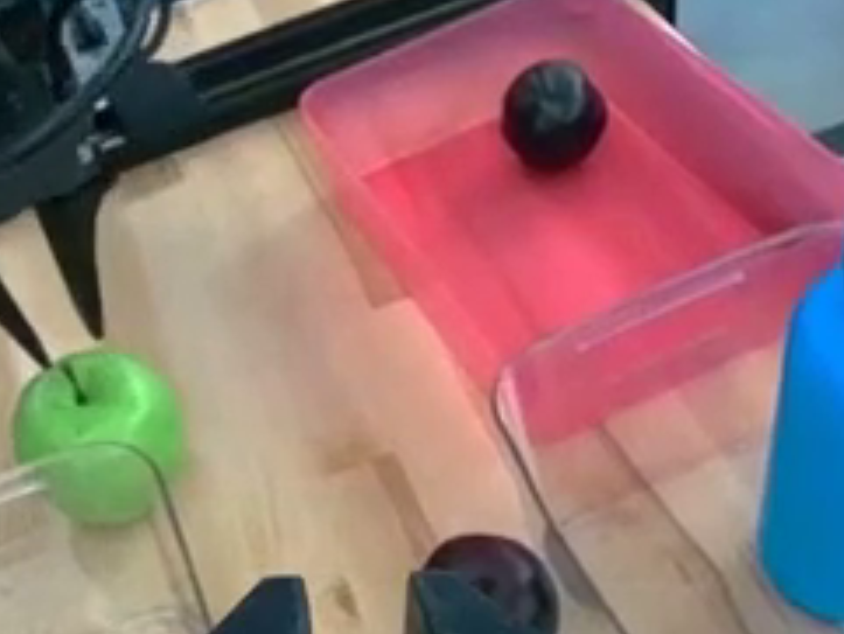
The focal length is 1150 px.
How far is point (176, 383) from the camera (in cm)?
61.9
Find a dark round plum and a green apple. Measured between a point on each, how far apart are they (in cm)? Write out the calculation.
Dark round plum: at (558, 106), depth ≈ 61.6 cm
Green apple: at (99, 401), depth ≈ 52.6 cm
Gap across the image ≈ 28.5 cm
Depth gap = 61.6 - 52.6 = 9.0 cm
Straight-line distance = sqrt(gap across the image^2 + depth gap^2) = sqrt(28.5^2 + 9.0^2) = 29.9 cm
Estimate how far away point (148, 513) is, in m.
0.548
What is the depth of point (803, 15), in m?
2.093
